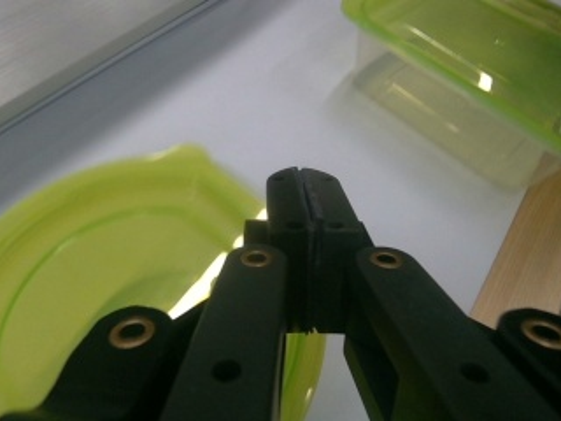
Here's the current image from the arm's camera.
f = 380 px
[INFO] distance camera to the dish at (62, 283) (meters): 0.166
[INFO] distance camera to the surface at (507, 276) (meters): 0.192
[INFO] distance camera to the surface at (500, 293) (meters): 0.187
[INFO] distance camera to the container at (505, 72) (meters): 0.243
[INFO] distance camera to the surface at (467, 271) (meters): 0.192
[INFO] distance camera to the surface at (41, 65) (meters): 0.214
